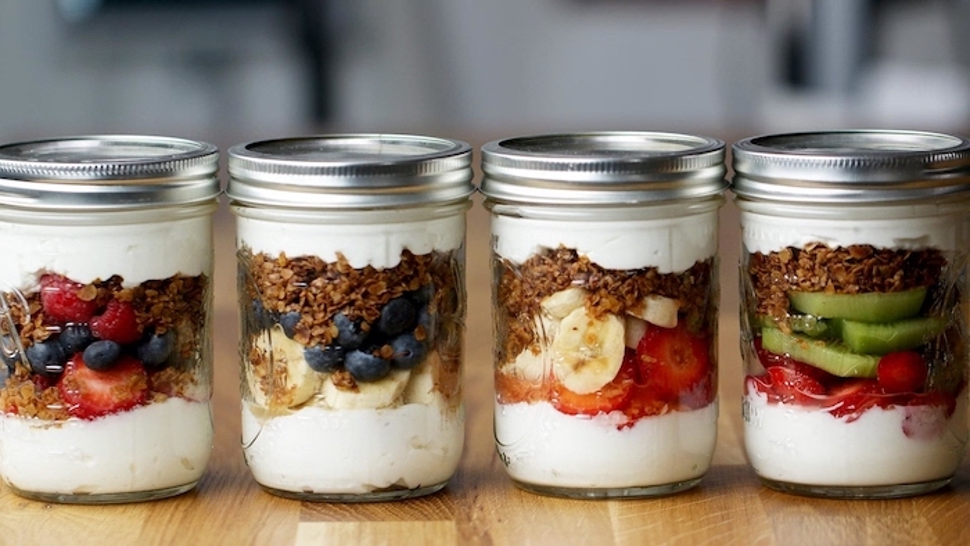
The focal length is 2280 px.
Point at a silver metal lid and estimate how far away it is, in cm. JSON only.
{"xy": [351, 171], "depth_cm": 81.7}
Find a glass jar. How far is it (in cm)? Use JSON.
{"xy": [604, 311], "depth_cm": 81.9}
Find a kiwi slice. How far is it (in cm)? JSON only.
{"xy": [861, 305], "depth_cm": 81.3}
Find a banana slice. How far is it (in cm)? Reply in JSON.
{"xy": [367, 392], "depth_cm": 82.6}
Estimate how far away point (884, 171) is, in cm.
81.5
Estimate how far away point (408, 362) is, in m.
0.829
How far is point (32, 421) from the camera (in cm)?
83.6
